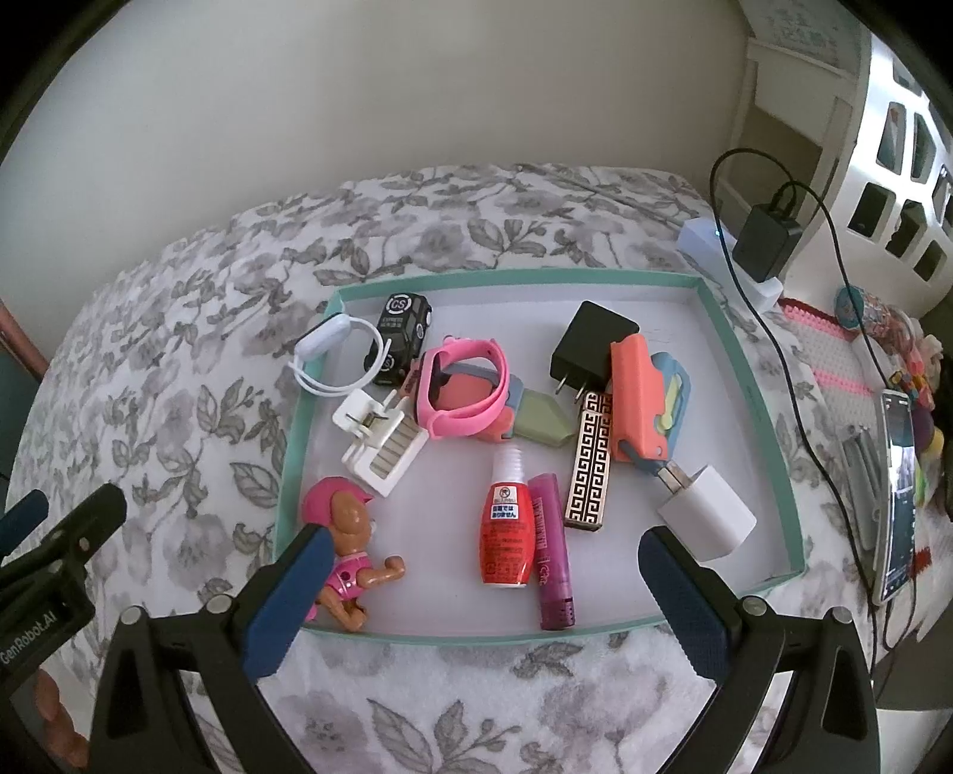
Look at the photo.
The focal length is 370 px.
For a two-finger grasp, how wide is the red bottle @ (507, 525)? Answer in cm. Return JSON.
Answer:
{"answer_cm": 2.5}
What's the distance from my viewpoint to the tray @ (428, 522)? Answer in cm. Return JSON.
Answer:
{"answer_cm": 19.6}
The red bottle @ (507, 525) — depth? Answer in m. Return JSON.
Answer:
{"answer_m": 0.172}
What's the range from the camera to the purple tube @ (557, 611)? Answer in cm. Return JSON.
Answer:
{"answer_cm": 15.6}
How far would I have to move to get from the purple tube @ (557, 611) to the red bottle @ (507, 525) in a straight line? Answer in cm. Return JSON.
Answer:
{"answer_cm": 4.9}
